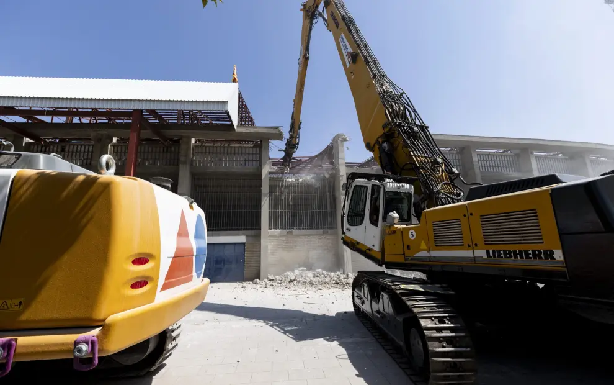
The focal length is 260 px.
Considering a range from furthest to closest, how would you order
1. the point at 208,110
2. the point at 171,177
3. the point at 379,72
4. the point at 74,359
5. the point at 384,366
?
1. the point at 171,177
2. the point at 208,110
3. the point at 379,72
4. the point at 384,366
5. the point at 74,359

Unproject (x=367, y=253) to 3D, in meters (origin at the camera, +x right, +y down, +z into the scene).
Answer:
(1.16, 1.16, 5.03)

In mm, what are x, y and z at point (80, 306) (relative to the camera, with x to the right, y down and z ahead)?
(-1434, 720, 1663)

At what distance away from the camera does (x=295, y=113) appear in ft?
41.1

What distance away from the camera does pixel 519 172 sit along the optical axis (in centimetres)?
1509

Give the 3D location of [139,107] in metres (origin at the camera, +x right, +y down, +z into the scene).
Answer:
(-6.14, -3.13, 9.66)

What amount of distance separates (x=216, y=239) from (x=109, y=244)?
11.1 m

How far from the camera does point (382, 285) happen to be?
13.1 ft

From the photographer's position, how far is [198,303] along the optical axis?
9.16 feet

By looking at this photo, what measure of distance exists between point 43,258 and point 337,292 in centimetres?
853

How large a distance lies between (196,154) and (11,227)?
41.6 ft

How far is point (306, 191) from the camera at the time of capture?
1375cm

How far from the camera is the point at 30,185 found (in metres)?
1.72

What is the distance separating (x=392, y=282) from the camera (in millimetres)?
3805

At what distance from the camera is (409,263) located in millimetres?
3932

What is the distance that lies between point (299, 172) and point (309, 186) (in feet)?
6.41

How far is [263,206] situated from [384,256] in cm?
888

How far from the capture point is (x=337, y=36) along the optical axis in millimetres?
7328

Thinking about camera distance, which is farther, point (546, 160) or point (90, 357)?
point (546, 160)

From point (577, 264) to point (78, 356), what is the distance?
3.48 m

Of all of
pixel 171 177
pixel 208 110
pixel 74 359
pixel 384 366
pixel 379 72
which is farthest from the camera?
pixel 171 177

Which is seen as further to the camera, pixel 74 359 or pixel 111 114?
pixel 111 114

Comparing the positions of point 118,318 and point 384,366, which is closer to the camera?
point 118,318
